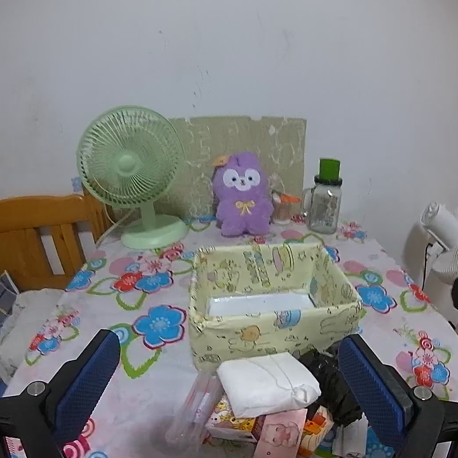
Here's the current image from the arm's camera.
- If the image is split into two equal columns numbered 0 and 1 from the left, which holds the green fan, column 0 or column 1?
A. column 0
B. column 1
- A.
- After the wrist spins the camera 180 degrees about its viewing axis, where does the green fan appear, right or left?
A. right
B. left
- A.
